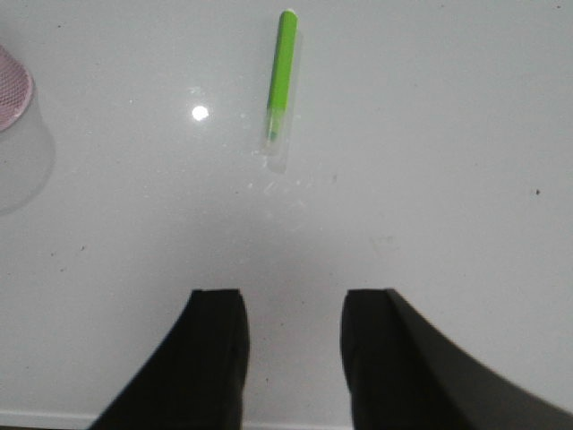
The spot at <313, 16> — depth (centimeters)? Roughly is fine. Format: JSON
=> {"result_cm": 40}
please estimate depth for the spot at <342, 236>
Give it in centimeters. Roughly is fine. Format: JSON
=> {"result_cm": 33}
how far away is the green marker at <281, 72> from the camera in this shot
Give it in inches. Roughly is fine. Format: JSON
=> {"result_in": 14}
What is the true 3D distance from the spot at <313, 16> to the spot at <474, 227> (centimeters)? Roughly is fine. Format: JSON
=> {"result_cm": 23}
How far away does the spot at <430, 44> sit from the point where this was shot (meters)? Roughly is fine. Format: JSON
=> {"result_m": 0.38}
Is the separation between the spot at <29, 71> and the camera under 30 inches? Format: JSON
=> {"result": true}
